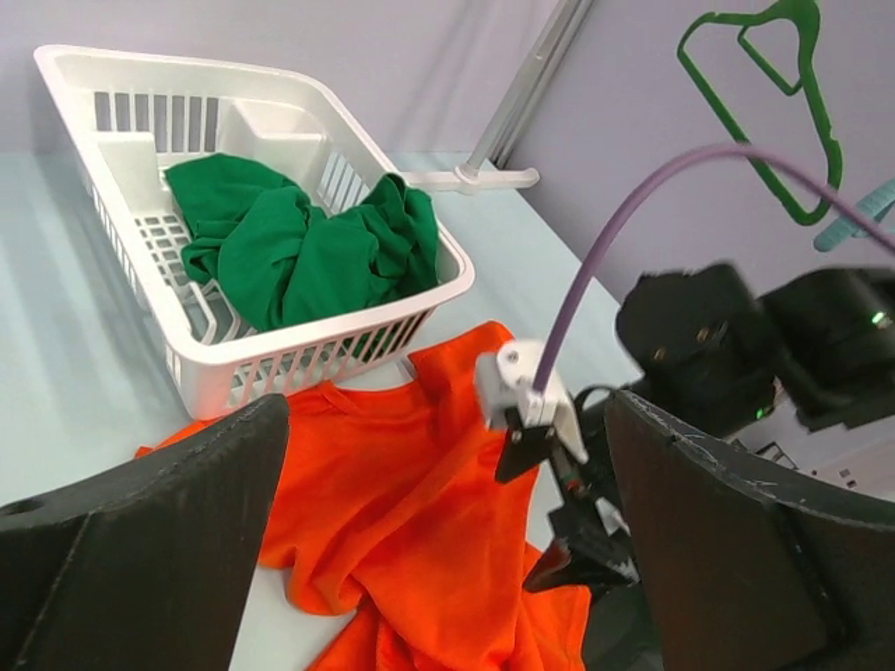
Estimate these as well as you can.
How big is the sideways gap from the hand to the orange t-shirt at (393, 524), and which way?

left: 47 millimetres

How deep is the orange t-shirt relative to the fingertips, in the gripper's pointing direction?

90 millimetres

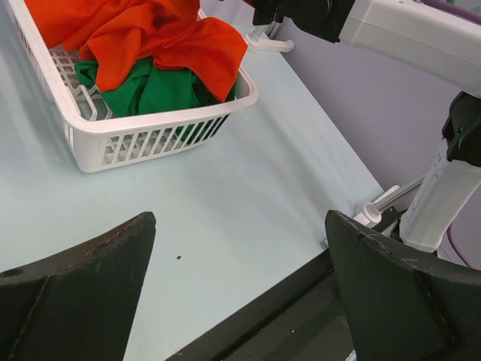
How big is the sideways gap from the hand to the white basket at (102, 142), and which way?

left: 173 millimetres

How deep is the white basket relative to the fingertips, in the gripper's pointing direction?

191 millimetres

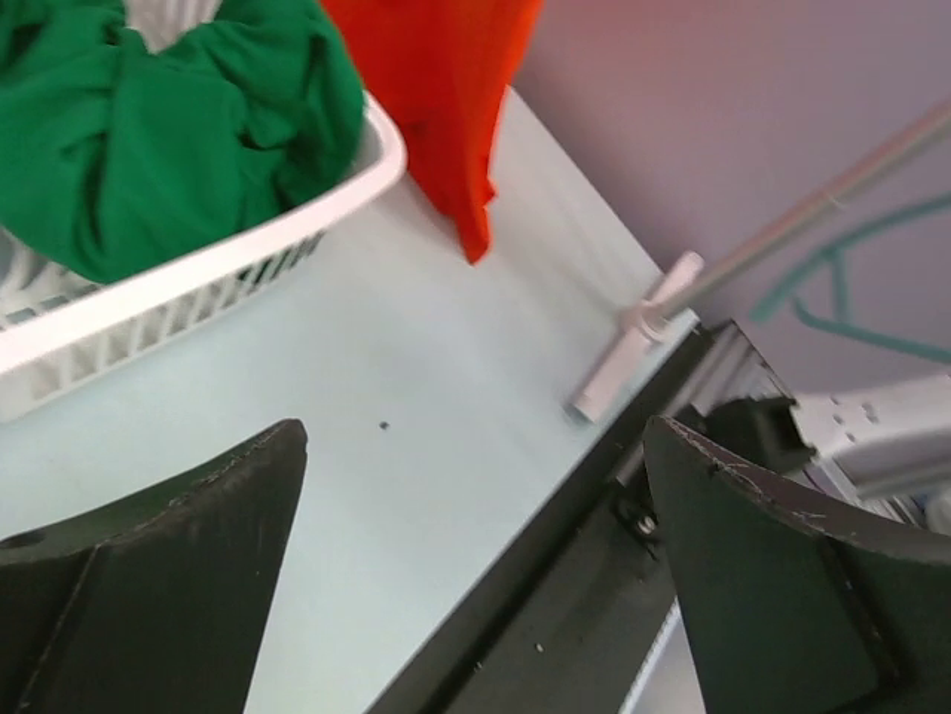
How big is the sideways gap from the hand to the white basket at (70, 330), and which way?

left: 178 millimetres

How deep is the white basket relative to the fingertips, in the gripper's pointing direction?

90 millimetres

